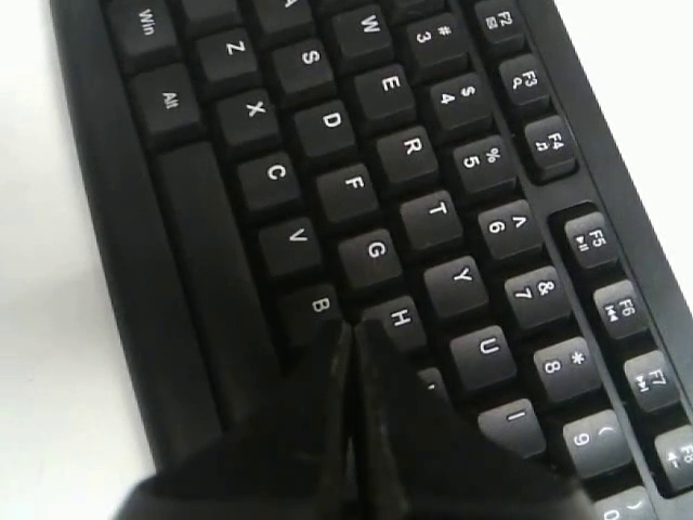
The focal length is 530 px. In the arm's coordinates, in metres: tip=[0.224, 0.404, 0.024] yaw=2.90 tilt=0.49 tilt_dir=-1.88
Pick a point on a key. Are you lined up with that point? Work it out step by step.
Key: pixel (165, 102)
Going straight down, the gripper lands at: (348, 379)
Gap right in the image ≈ -0.051 m
Gap up in the image ≈ 0.073 m
Image right, in the arm's axes = (cos(yaw), sin(yaw)) = (cos(2.90), sin(2.90)) = (-0.971, 0.239)
Image up, in the arm's axes = (-sin(yaw), cos(yaw)) = (-0.239, -0.971)
Move = gap right × image right + gap up × image up = -0.051 × (-0.971, 0.239) + 0.073 × (-0.239, -0.971) = (0.032, -0.083) m
Target = tip + move = (0.224, 0.404) + (0.032, -0.083) = (0.256, 0.321) m
Length of the move = √(0.032² + (-0.083)²) = 0.089 m
Lined up (within 0.02 m)? 0.089 ≥ 0.02, so no
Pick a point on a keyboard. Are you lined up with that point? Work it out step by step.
Keyboard: pixel (301, 165)
Going straight down, the gripper lands at: (348, 379)
Gap right in the image ≈ -0.013 m
Gap up in the image ≈ 0.057 m
Image right, in the arm's axes = (cos(yaw), sin(yaw)) = (cos(2.90), sin(2.90)) = (-0.971, 0.239)
Image up, in the arm's axes = (-sin(yaw), cos(yaw)) = (-0.239, -0.971)
Move = gap right × image right + gap up × image up = -0.013 × (-0.971, 0.239) + 0.057 × (-0.239, -0.971) = (-0.001, -0.058) m
Target = tip + move = (0.224, 0.404) + (-0.001, -0.058) = (0.223, 0.346) m
Length of the move = √((-0.001)² + (-0.058)²) = 0.058 m
Lined up (within 0.02 m)? 0.058 ≥ 0.02, so no
